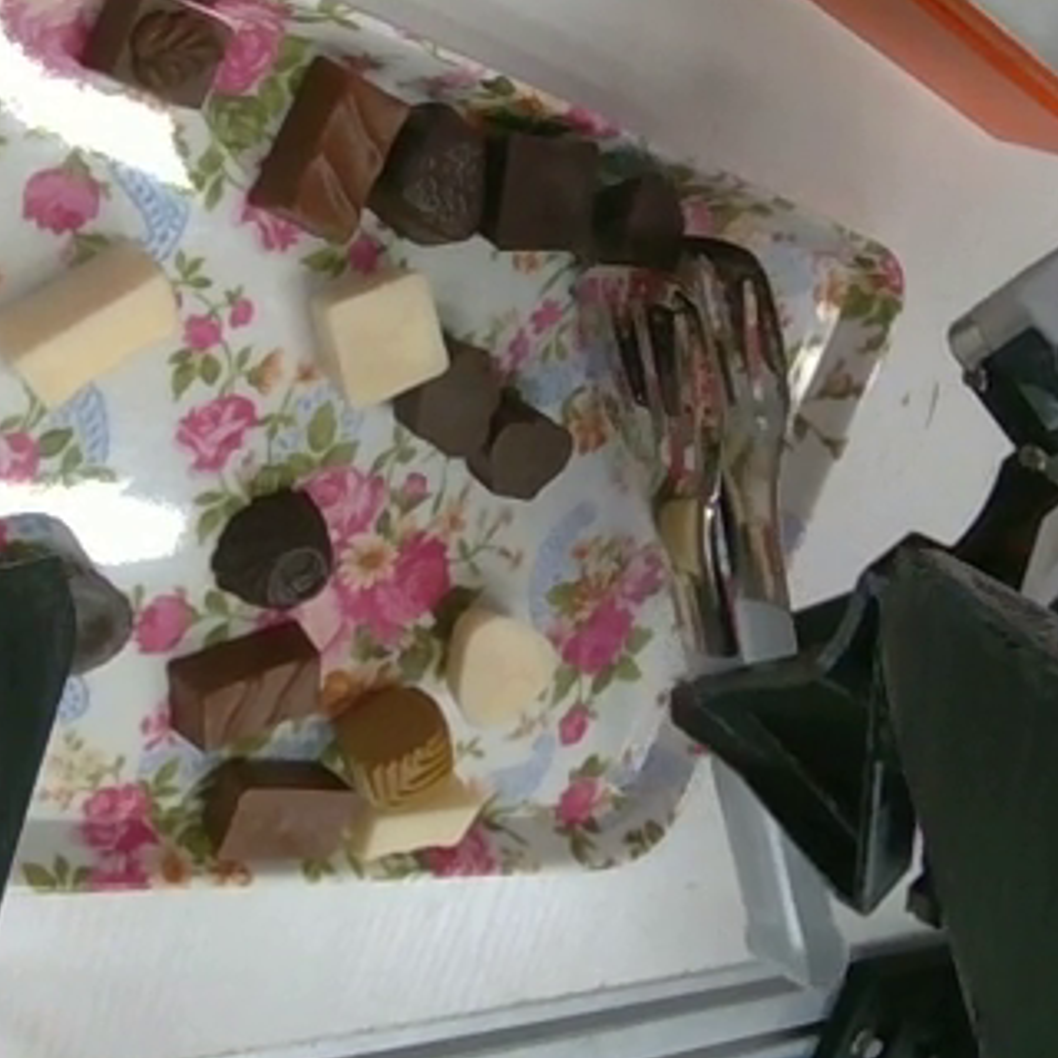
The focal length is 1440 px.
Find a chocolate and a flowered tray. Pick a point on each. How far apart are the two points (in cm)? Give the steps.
Chocolate: at (325, 160), depth: about 30.9 cm
Flowered tray: at (51, 166), depth: about 28.9 cm
Offset across the image: about 5.3 cm
Depth offset = 30.9 - 28.9 = 2.0 cm
Total distance = sqrt(offset across the image^2 + depth offset^2) = sqrt(5.3^2 + 2.0^2) = 5.7 cm
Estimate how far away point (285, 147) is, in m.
0.31
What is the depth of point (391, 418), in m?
0.36
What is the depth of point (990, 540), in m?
0.31
